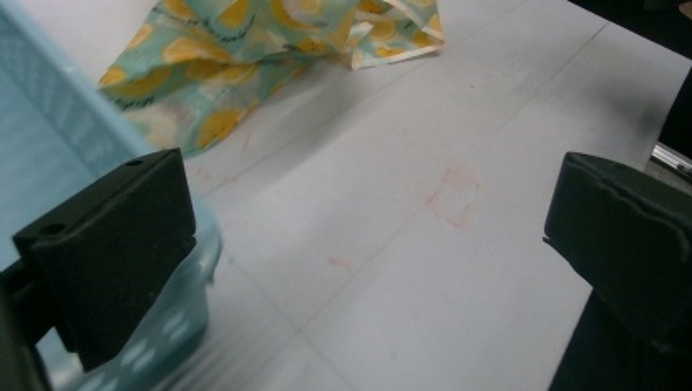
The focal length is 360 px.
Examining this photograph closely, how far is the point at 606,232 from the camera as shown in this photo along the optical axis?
0.07 metres

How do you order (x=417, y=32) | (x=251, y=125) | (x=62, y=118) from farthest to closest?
(x=417, y=32)
(x=251, y=125)
(x=62, y=118)

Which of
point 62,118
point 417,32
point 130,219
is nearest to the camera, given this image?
point 130,219

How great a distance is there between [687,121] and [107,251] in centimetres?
169.5

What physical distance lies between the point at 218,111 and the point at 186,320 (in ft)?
0.43

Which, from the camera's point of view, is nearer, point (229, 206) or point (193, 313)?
point (193, 313)

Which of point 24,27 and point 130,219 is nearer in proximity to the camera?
point 130,219

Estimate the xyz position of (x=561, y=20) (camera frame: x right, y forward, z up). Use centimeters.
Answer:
(26.7, 44.3, 21.7)

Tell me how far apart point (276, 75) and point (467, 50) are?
20.2 centimetres

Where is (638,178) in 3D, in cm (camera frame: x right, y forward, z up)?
(5.9, 7.2, 0.4)

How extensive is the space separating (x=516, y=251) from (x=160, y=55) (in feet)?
0.80

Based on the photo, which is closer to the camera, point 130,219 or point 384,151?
point 130,219

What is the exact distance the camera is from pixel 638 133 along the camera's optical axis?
1.077 feet

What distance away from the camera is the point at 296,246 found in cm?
20.0

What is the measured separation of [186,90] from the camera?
222 mm

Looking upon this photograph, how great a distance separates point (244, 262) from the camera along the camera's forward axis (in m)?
0.19

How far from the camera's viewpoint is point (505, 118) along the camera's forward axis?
30.2cm

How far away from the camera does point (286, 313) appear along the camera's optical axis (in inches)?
6.99

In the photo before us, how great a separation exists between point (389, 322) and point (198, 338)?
0.09 m

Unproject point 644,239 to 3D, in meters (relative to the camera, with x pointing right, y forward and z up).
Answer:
(0.052, 0.062, -0.008)

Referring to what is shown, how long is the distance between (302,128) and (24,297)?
0.685ft

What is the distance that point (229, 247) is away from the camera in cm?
19.1

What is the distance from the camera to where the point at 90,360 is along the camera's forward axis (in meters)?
0.06
